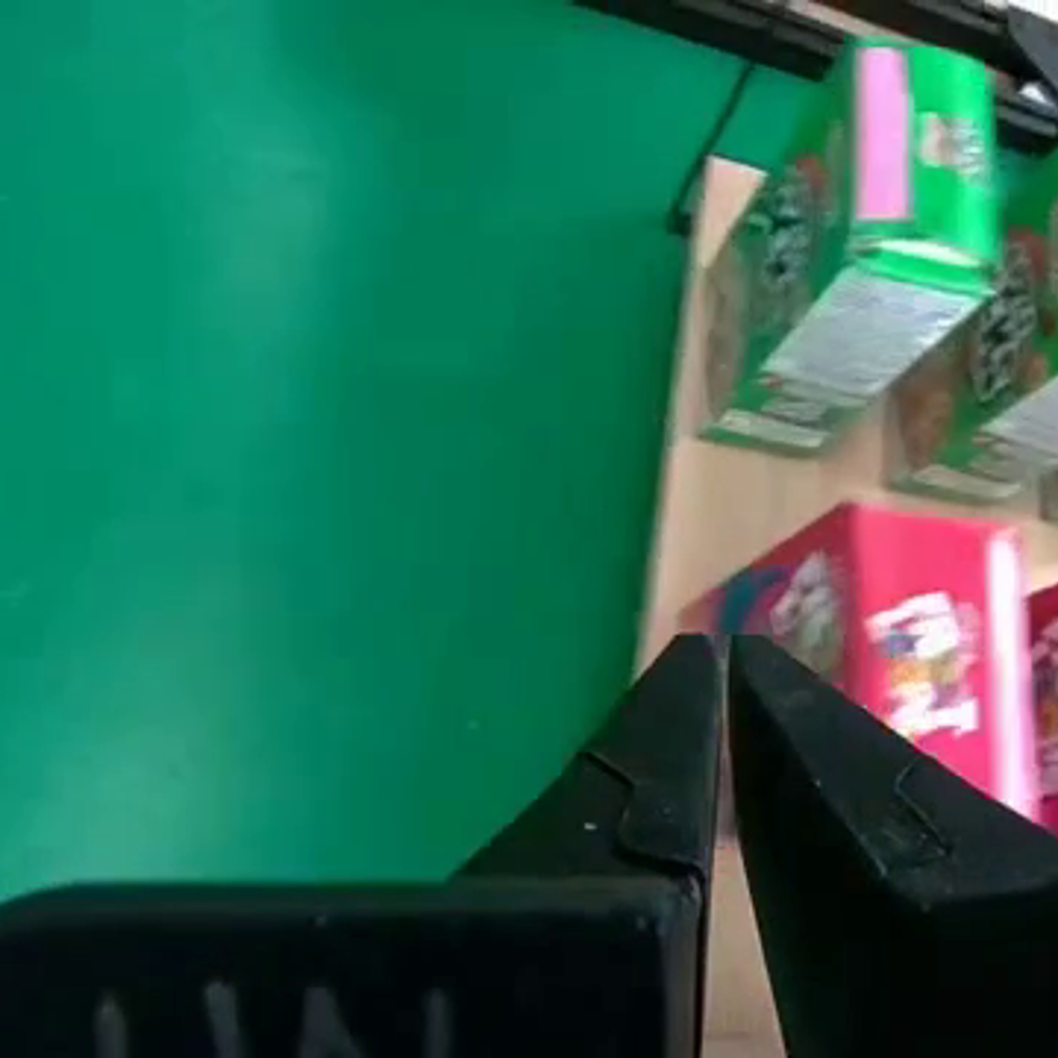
Input: Hooking the green cereal box seen at (853, 263) and towing it leftward across the picture would take it which way, away from the centre or toward the centre?
Output: toward the centre
Input: To move the green cereal box seen at (853, 263) toward the frame edge it is already nearest, should the wrist yaw left or right?
Output: left
Input: If someone looks at this photo as it is, which side, left or right, should they search for the pink-red box seen at (886, 592)?
Output: right
Input: If I flick the pink-red box seen at (886, 592) sideways toward whichever left-or-right border of the image is closest, does it go left or right?
Output: right
